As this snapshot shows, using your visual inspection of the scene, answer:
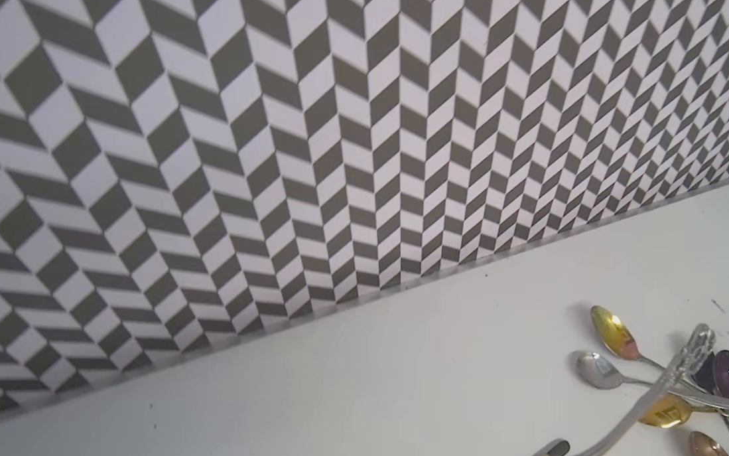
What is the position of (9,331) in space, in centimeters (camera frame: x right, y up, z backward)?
(-25.8, -7.7, -38.2)

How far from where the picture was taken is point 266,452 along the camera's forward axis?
1.251 feet

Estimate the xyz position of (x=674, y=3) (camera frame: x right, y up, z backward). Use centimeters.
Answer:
(28.3, 19.1, -39.7)

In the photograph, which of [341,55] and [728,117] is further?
[728,117]

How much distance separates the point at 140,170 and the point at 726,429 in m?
0.545

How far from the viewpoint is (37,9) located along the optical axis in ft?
0.910

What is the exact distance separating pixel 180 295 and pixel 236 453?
0.135m

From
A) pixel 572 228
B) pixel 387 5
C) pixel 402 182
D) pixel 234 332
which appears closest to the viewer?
pixel 387 5

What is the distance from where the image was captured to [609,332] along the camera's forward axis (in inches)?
16.64

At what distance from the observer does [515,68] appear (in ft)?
1.253

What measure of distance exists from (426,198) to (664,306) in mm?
315

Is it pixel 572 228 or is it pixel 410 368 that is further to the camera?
pixel 572 228

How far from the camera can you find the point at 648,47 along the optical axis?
41.8cm

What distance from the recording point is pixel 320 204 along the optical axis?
1.315 ft

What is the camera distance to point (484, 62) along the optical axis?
0.370 metres

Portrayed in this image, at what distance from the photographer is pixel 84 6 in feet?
0.923

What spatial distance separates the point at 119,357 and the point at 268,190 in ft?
0.665

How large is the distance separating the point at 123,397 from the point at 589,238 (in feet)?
1.764

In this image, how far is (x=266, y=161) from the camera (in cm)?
36.3

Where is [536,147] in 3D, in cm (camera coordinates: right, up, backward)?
(17.7, 7.5, -44.7)

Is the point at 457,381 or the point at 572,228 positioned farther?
the point at 572,228

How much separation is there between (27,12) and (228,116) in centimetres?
9.8

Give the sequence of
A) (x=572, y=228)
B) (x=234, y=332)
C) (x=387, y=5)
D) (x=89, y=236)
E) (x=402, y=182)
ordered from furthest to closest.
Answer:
(x=572, y=228) > (x=234, y=332) > (x=402, y=182) > (x=89, y=236) > (x=387, y=5)
